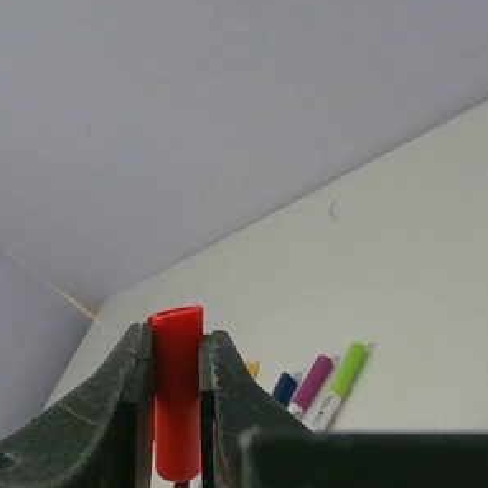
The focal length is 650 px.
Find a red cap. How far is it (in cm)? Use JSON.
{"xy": [175, 327], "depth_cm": 14.4}
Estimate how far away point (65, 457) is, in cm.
7.7
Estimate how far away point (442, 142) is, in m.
0.575
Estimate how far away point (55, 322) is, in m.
1.024
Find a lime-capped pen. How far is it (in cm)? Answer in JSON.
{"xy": [355, 358], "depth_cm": 45.3}
